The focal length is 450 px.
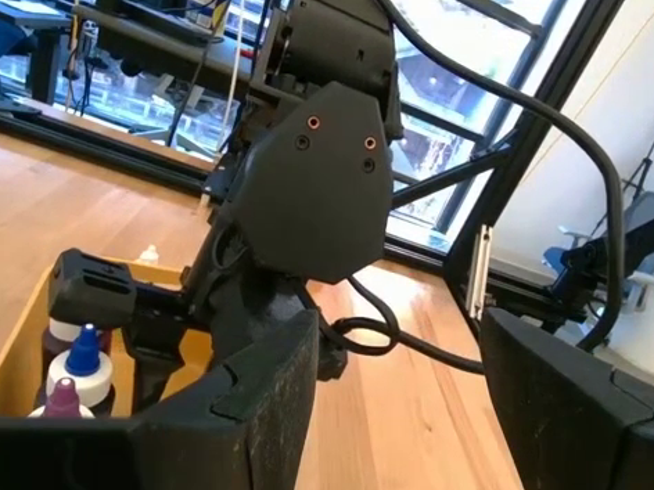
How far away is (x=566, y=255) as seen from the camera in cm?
77.4

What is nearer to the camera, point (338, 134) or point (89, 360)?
point (338, 134)

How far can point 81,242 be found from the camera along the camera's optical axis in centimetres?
46.9

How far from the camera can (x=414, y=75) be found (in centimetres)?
306.6

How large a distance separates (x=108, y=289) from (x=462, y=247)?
585 millimetres

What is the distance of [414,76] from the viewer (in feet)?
10.074

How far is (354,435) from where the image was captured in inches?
14.59

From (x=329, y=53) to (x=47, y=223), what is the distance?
16.06 inches

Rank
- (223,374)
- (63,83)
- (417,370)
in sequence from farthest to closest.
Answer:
(63,83) > (417,370) > (223,374)

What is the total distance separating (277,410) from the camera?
0.071 metres

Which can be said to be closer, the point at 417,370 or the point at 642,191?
the point at 417,370

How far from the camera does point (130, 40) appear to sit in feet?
2.992

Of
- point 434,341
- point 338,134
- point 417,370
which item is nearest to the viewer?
point 338,134

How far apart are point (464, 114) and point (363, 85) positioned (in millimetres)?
3236

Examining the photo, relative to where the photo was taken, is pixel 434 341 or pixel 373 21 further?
pixel 434 341

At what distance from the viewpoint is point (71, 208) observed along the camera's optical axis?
1.698 ft

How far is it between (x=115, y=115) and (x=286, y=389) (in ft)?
10.604

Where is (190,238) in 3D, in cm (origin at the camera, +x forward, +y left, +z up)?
(55.6, 16.6, 0.7)

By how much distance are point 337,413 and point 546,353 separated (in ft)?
1.103

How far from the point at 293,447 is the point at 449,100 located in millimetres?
3342

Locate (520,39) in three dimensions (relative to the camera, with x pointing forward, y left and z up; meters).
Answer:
(2.979, -1.312, 1.396)

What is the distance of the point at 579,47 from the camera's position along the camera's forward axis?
56.6cm

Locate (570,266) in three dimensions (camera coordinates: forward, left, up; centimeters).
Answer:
(75.5, -42.2, -3.7)
